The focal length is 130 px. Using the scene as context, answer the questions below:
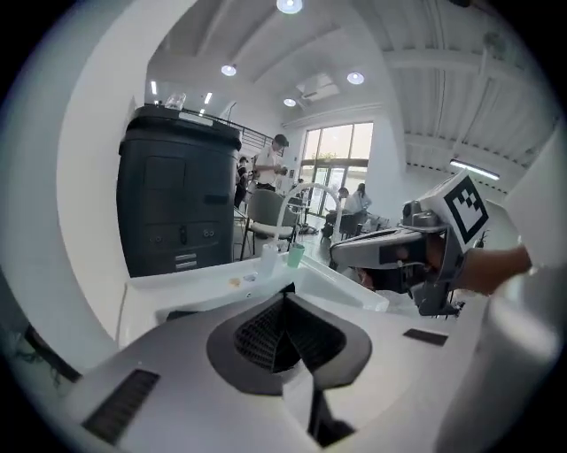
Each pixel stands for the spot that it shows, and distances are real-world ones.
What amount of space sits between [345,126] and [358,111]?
2.727 feet

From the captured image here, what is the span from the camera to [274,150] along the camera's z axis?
1.798 m

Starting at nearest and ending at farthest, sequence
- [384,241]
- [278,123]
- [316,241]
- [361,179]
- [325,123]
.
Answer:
1. [384,241]
2. [316,241]
3. [361,179]
4. [325,123]
5. [278,123]

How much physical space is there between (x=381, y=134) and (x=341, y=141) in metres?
1.657

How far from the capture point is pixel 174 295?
28.2cm

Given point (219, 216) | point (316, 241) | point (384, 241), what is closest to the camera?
point (384, 241)

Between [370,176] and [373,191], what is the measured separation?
52.2 cm

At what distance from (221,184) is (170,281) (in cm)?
44.7

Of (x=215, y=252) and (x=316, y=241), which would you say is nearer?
(x=215, y=252)

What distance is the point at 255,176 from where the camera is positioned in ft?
6.378

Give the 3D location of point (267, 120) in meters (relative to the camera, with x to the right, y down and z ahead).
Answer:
(-0.658, -5.053, 5.349)

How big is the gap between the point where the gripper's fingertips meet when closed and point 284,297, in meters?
0.013

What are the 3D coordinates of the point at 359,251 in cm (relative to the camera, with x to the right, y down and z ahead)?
(8.3, 2.7, 13.0)

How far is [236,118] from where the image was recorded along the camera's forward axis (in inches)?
176.74

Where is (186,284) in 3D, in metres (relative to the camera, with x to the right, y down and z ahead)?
(-0.283, 0.172, 0.329)

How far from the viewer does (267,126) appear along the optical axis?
5.446 m

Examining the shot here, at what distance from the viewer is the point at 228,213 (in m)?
0.651

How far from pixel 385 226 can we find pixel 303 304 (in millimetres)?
4768

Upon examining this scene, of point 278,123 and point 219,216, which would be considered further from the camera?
point 278,123

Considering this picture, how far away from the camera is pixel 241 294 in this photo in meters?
0.384

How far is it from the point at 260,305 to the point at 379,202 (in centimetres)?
486.9

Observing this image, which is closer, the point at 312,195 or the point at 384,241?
the point at 384,241

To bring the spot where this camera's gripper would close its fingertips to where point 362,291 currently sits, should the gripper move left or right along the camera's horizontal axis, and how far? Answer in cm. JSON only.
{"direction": "right", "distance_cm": 30.0}

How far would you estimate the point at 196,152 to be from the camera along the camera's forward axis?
438 mm

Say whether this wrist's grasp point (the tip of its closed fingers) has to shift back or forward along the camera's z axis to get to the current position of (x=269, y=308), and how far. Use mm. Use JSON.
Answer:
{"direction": "back", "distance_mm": 24}

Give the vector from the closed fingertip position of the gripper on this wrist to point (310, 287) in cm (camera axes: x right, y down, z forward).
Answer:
(12.0, 22.1, 44.7)

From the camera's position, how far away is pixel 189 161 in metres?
0.431
